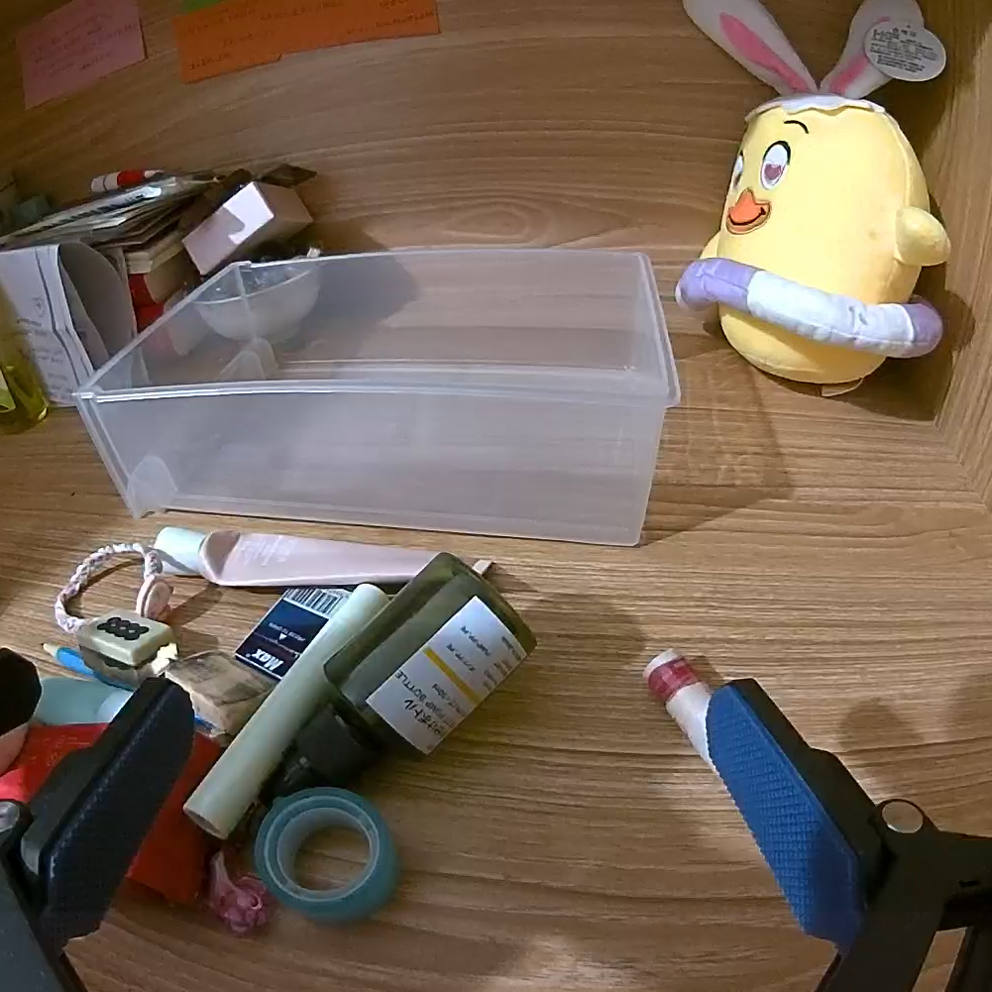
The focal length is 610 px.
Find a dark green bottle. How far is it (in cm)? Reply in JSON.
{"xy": [427, 660], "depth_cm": 16.2}
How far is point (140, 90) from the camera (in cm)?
36.9
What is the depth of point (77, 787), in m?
0.070
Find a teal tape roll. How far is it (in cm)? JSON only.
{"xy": [306, 812], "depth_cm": 15.7}
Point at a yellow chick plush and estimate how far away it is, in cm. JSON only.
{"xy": [829, 230], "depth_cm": 23.7}
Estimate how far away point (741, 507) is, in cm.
25.5
